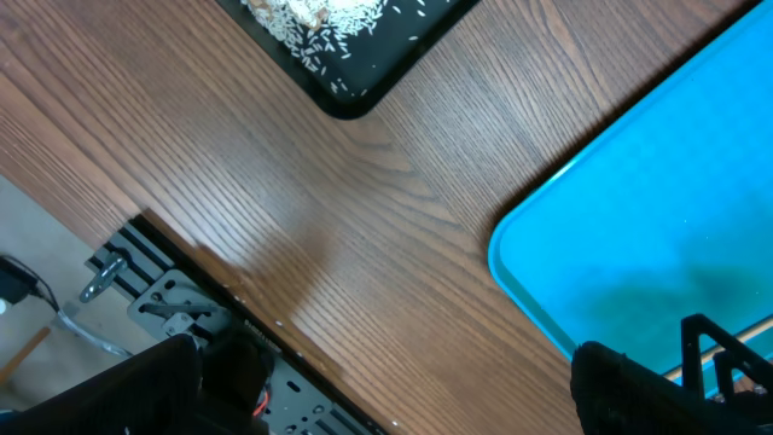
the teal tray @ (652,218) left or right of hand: Right.
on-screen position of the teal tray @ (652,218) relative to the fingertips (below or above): Above.
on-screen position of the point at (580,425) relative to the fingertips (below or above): Below.
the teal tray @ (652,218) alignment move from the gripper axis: Right by 9.5 inches; down by 3.3 inches.
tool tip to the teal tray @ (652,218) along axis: 9.8 inches.
